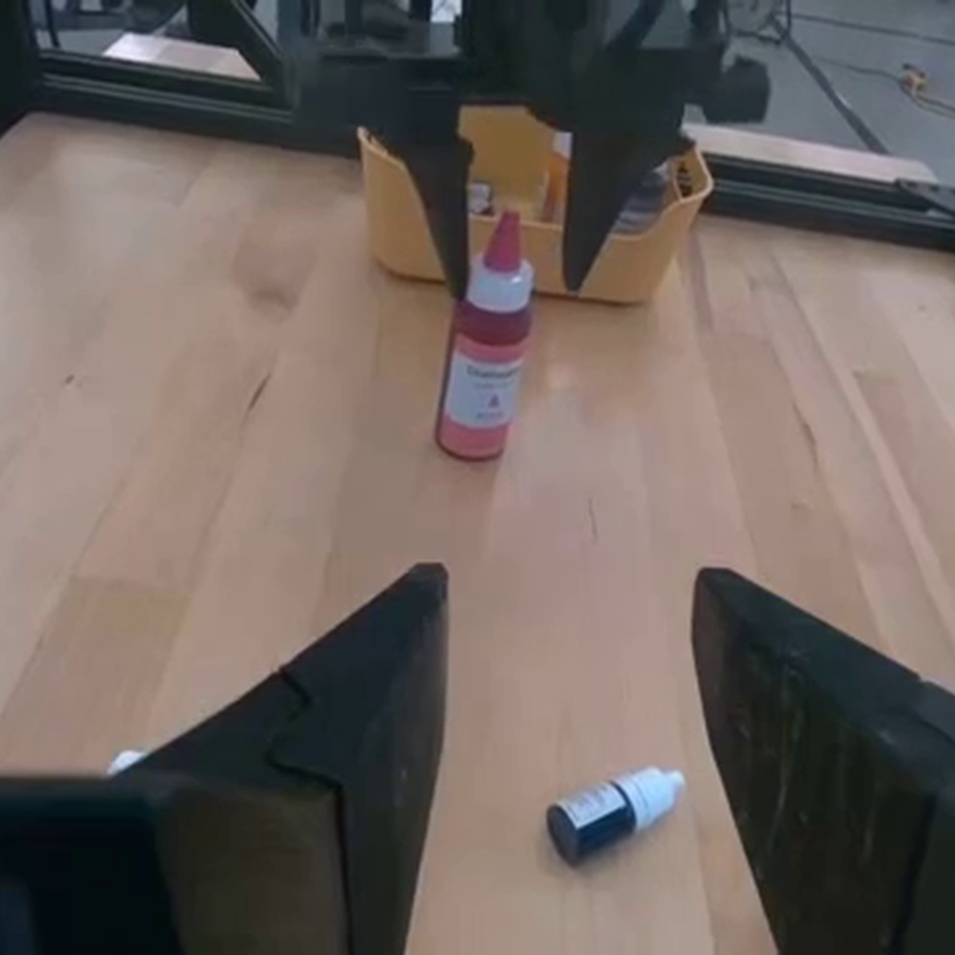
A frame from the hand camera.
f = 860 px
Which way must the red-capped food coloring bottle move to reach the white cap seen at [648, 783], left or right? right
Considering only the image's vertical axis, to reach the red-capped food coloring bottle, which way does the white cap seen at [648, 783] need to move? up
